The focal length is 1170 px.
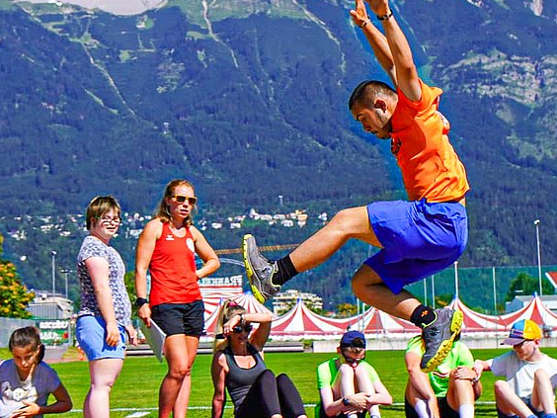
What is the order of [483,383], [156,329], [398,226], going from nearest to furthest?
1. [398,226]
2. [156,329]
3. [483,383]

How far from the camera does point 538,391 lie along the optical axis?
359 inches

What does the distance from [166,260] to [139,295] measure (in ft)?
1.17

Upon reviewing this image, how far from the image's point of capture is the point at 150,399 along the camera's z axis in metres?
14.8

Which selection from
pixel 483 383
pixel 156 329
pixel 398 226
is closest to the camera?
pixel 398 226

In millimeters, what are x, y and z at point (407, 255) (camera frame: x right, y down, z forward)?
(698, 251, 6403)

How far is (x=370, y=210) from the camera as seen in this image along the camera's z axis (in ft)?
20.7

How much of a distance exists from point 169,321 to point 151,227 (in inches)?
28.1

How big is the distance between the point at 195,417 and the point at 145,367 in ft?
62.4

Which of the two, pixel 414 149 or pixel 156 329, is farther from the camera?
pixel 156 329

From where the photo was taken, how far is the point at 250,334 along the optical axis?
973cm

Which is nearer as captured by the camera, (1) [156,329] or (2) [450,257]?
(2) [450,257]

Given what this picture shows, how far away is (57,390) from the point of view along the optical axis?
8.94 meters

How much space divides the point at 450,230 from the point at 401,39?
107cm

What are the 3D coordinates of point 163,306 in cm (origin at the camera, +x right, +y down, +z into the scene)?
(-85, 72, 863)

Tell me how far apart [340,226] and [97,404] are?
285 cm

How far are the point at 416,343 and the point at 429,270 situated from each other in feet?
8.16

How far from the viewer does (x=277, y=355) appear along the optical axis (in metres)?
48.7

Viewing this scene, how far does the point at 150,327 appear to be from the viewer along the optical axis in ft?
28.4

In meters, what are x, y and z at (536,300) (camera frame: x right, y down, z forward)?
(11.63, 4.12, 53.58)

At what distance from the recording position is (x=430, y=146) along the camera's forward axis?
21.2ft

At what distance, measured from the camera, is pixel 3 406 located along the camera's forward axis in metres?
8.68

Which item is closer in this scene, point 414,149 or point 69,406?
point 414,149
